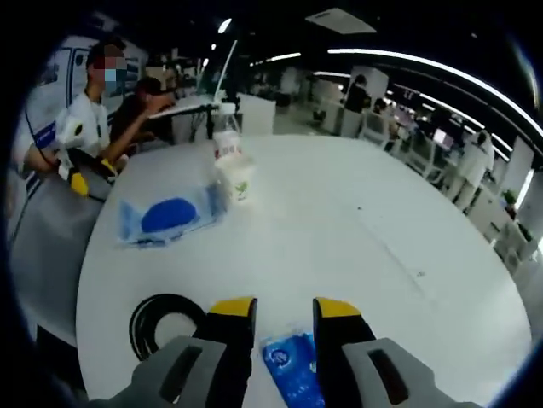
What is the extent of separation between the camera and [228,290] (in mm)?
207

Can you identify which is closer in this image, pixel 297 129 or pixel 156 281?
pixel 156 281

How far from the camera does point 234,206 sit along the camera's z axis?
13.40 inches

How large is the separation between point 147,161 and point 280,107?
465.2 centimetres

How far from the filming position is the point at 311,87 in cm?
397.5

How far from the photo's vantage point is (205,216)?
29.4 centimetres

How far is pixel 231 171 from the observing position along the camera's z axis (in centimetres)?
29.0

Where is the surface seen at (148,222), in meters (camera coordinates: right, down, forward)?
(-0.221, 0.030, 0.268)

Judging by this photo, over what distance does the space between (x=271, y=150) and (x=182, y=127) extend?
153.5 centimetres

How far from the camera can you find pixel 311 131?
11.737 ft

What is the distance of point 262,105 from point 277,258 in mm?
1954

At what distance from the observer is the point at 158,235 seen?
0.254m

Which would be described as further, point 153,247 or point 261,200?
point 261,200

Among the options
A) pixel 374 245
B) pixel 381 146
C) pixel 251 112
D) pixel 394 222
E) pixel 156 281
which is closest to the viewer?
pixel 156 281

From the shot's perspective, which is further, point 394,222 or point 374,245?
point 394,222

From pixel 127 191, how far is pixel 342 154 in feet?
2.401

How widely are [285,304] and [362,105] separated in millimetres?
3490

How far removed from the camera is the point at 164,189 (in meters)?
0.367

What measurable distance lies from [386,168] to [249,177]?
0.599 meters

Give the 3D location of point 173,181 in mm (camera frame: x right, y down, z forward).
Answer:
(-241, -57, 394)

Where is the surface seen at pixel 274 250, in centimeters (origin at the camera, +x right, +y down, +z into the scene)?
(0.4, 7.0, 26.7)

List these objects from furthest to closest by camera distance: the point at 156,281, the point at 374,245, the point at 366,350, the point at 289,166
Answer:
the point at 289,166 > the point at 374,245 > the point at 156,281 > the point at 366,350

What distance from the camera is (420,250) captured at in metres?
0.279
